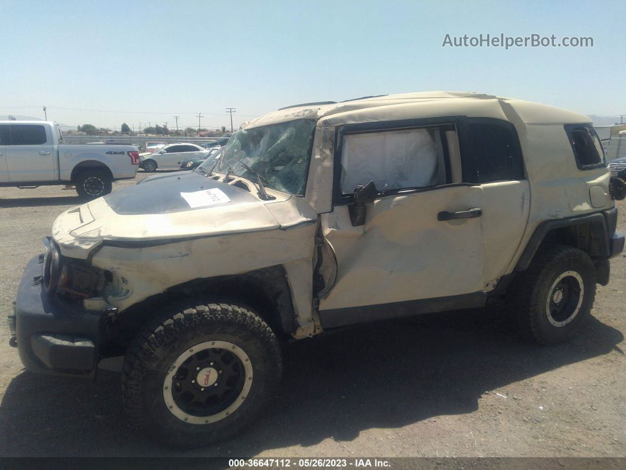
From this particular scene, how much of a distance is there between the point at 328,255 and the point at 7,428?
2.32m

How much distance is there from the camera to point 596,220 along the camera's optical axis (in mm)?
4266

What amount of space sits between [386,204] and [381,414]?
142 cm

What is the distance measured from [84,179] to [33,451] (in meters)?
11.5

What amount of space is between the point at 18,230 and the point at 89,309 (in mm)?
7186

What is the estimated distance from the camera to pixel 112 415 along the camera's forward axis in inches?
128

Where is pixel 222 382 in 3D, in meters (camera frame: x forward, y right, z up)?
(2.98, -0.55, -0.90)

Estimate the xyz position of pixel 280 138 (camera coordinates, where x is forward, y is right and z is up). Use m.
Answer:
(3.72, -0.25, 0.74)

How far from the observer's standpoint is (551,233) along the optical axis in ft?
14.1

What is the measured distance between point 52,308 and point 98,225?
0.54m

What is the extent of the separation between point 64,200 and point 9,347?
1000 centimetres

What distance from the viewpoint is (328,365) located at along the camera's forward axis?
397 centimetres

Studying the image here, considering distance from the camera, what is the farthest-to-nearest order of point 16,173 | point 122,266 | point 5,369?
point 16,173, point 5,369, point 122,266

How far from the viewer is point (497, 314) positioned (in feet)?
15.1

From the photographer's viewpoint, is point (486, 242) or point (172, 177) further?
point (172, 177)

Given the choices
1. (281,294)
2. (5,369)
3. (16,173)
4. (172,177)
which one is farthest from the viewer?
(16,173)

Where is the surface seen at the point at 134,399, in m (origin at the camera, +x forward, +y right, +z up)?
(2.71, -1.00, -0.92)

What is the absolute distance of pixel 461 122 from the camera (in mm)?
3672

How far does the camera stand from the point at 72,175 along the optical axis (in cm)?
1298

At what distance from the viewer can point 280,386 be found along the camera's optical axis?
12.0 feet

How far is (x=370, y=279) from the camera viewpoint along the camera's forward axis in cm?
333

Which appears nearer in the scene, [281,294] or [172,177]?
[281,294]
